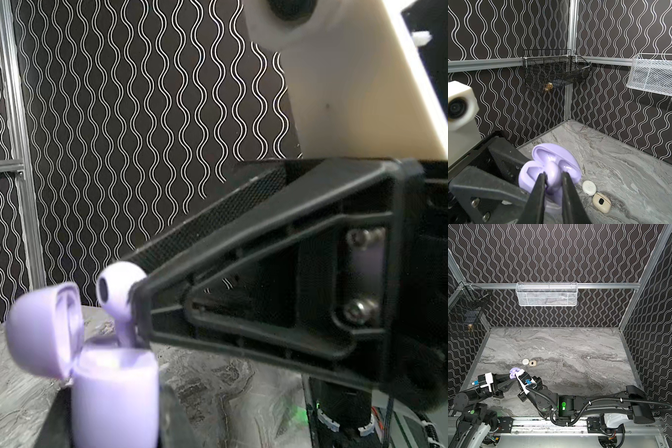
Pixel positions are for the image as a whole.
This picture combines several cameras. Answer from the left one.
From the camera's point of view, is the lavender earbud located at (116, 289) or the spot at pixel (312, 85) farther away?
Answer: The spot at pixel (312, 85)
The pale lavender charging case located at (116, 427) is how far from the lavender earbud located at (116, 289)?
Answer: 0.035 m
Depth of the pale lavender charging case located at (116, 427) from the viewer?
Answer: 0.066 m
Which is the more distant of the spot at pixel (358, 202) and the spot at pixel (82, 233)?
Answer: The spot at pixel (82, 233)
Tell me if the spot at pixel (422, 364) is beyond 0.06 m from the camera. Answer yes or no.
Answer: Yes
